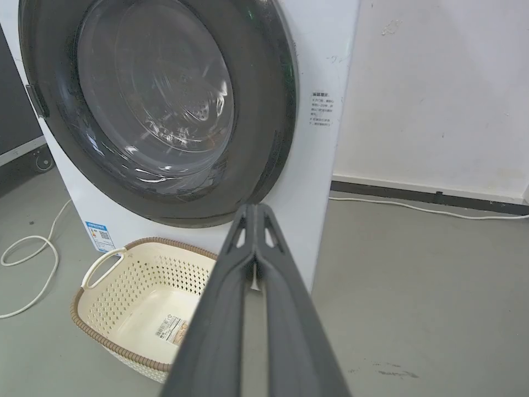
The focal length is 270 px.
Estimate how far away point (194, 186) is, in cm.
49.3
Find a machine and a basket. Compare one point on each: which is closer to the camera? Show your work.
Machine: at (187, 89), depth: about 46.1 cm
Basket: at (133, 309), depth: about 64.2 cm
Comparison: 46.1 < 64.2
Answer: machine
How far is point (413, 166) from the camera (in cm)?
91.7
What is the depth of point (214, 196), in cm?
47.7
